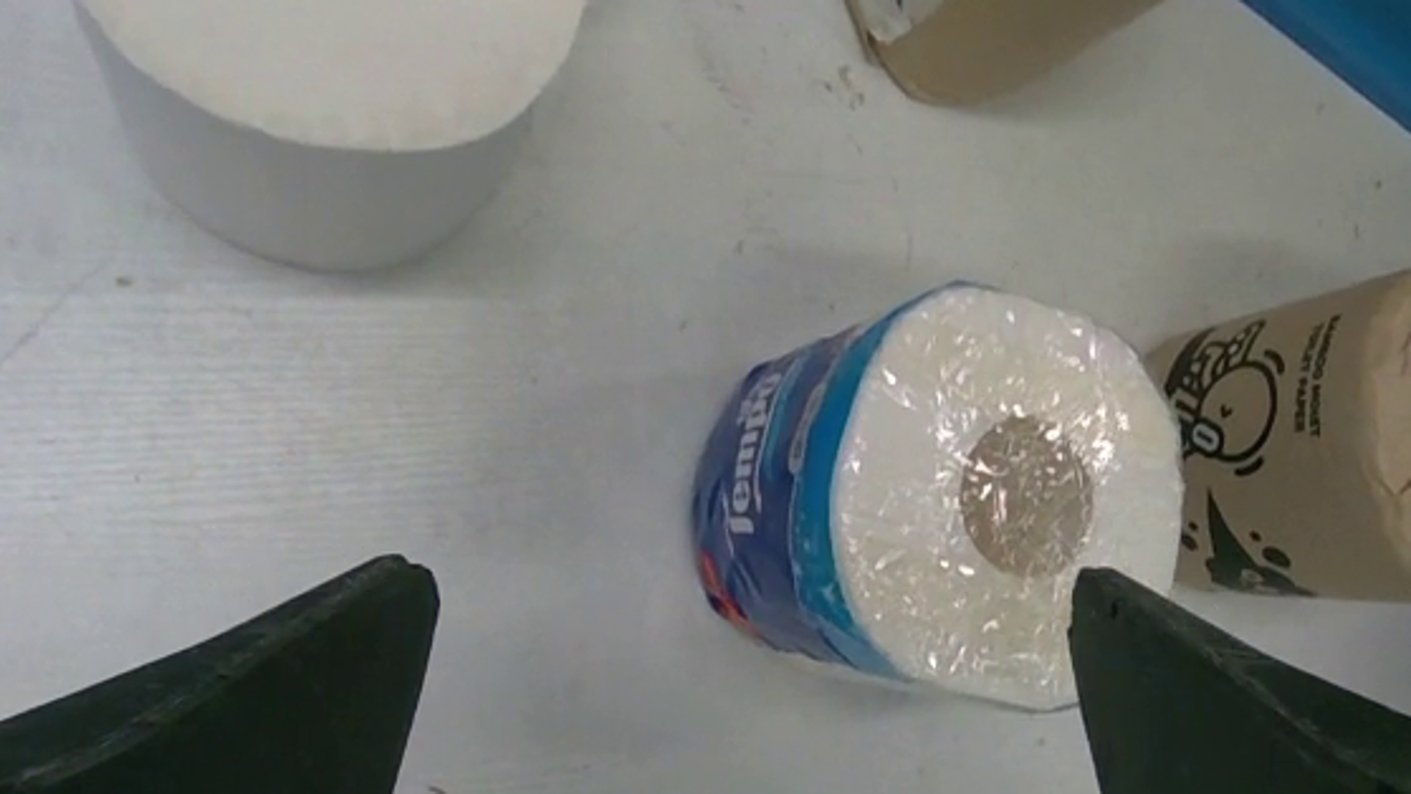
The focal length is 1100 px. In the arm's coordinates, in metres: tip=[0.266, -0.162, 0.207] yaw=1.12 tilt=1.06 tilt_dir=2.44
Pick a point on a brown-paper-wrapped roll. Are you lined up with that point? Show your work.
Brown-paper-wrapped roll: at (1389, 436)
Spot straight below the gripper: (500, 590)
Gap right in the picture ~ 0.234 m
Gap up in the picture ~ 0.048 m
Picture right, in the arm's axes = (cos(yaw), sin(yaw)) = (cos(1.12), sin(1.12)) = (0.436, 0.900)
Picture up, in the arm's axes = (-sin(yaw), cos(yaw)) = (-0.900, 0.436)
Move = gap right * picture right + gap up * picture up = 0.234 * (0.436, 0.900) + 0.048 * (-0.900, 0.436) = (0.059, 0.232) m
New position = tip + move = (0.266, -0.162) + (0.059, 0.232) = (0.325, 0.070) m
Distance to move = sqrt(0.059**2 + 0.232**2) = 0.239 m
Lined up (within 0.02 m)? 0.239 >= 0.02, so no
